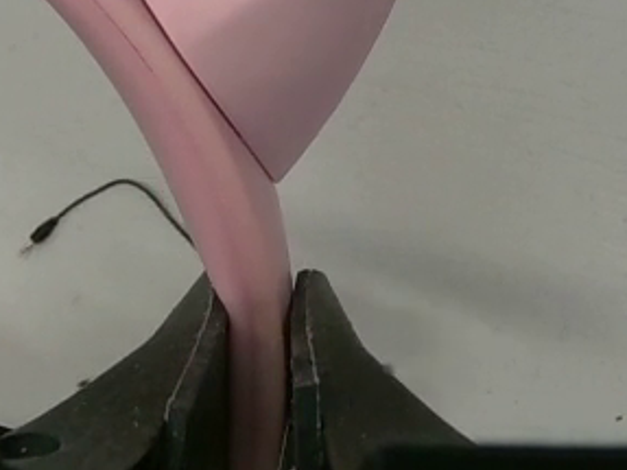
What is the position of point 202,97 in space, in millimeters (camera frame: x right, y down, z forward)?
(-15, -18, 111)

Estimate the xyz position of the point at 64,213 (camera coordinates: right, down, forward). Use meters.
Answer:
(-0.164, -0.015, 0.560)

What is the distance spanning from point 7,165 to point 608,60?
1.302 ft

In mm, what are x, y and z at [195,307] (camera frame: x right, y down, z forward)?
(-17, 10, 126)

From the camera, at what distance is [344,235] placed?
470 millimetres

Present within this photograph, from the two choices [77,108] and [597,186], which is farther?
[77,108]

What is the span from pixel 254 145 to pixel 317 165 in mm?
366

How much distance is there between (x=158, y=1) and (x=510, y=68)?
35.9 cm

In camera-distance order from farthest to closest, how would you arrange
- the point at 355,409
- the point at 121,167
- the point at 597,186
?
the point at 121,167 > the point at 597,186 > the point at 355,409

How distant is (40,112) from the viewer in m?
0.58

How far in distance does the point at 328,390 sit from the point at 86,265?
47.5 cm

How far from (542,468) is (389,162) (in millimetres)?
433

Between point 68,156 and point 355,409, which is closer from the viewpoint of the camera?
point 355,409

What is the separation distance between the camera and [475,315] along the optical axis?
0.43m

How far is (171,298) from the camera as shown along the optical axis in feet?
1.69

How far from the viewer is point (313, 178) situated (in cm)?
48.3

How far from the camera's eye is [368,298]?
459 millimetres

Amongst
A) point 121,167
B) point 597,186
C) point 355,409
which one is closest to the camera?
point 355,409

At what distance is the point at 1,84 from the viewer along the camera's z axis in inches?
23.68

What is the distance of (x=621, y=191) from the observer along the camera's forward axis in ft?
1.34

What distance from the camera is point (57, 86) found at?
0.58 meters

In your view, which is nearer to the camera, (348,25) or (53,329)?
(348,25)

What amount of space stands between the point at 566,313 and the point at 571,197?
0.06 meters
